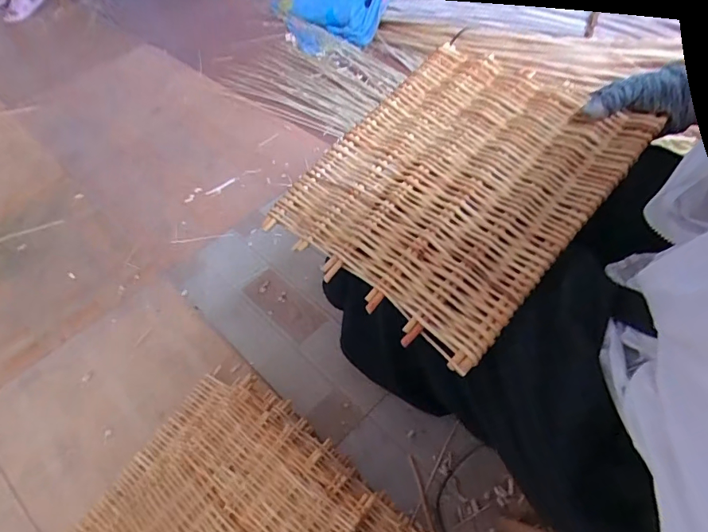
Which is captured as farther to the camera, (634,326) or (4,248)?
(4,248)

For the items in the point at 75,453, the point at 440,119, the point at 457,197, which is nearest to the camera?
the point at 457,197

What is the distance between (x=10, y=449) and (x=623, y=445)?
97.1 cm

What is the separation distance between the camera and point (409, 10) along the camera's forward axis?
4.457 feet

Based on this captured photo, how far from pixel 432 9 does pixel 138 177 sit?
964 mm

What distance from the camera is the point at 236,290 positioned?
1.001 m

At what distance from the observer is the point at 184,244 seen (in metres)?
1.105

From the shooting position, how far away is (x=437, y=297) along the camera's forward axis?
1.454 ft

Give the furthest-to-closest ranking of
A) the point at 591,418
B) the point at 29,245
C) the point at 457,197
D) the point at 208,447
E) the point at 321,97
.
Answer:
the point at 321,97 > the point at 29,245 > the point at 208,447 > the point at 457,197 > the point at 591,418

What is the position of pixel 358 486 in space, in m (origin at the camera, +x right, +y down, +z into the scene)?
(0.006, 0.327, 0.683)

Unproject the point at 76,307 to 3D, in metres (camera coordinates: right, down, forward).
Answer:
(-0.607, 0.090, 1.007)

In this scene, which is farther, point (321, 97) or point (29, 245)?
point (321, 97)

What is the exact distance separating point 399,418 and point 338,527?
0.741 ft

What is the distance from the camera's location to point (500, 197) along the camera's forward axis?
1.550 ft

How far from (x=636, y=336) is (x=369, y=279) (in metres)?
0.235

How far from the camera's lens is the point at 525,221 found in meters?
0.454

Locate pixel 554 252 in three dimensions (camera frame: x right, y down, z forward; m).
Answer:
(0.189, -0.013, 0.434)

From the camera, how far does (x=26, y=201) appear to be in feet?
3.880

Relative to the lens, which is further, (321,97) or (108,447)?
(321,97)

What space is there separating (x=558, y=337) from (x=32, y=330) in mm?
1033

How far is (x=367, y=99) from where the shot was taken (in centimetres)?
133.9

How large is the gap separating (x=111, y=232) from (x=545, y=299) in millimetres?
1061

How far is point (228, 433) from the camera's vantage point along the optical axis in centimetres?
73.4
